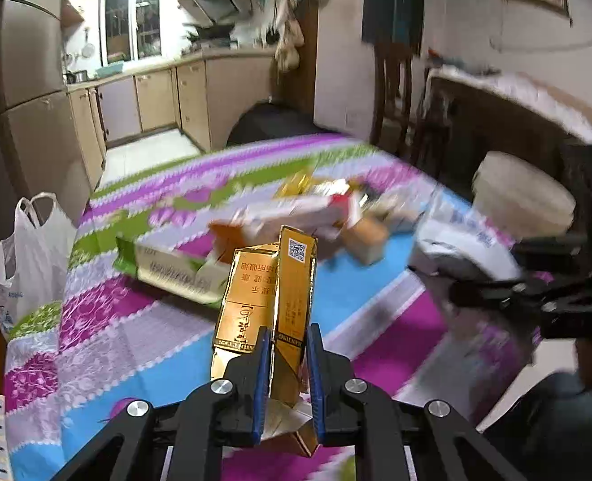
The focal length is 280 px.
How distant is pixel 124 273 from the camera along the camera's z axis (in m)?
0.249

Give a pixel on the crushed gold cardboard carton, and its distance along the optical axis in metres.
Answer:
(271,297), 0.129 metres

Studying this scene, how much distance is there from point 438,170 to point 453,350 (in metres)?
2.027

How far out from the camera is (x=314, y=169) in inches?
18.03

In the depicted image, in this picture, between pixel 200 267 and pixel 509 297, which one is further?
pixel 200 267

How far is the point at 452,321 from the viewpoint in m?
0.175

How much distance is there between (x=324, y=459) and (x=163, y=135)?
309.4 centimetres

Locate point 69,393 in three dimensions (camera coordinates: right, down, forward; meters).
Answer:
(-0.184, 0.119, 0.139)

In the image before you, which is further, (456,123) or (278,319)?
(456,123)

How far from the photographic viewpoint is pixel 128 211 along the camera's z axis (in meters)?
0.345

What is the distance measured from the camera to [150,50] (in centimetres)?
243.8

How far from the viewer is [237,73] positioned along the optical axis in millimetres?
1454

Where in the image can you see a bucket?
(522, 198)

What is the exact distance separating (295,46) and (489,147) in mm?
1255

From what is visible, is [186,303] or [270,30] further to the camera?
[270,30]

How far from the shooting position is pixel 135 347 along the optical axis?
0.608 feet

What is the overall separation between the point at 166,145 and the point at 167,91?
0.767 meters

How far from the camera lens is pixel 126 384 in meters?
0.159

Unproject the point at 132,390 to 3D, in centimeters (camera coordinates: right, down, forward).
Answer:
(-12.2, 10.9, 15.6)
